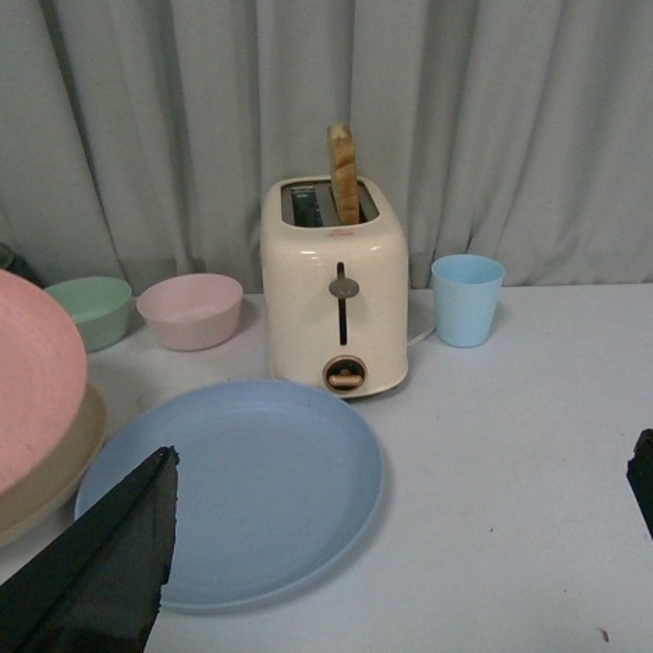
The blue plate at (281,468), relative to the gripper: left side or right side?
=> Left, I think.
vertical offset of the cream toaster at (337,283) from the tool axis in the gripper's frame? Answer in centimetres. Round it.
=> You'd move 13 cm down.
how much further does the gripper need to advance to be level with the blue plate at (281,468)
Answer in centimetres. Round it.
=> About 26 cm.
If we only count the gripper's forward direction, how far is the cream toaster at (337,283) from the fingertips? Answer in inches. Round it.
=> Approximately 13 in.
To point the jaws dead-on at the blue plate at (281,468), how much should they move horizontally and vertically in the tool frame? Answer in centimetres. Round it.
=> It's 5 cm left and 26 cm down.
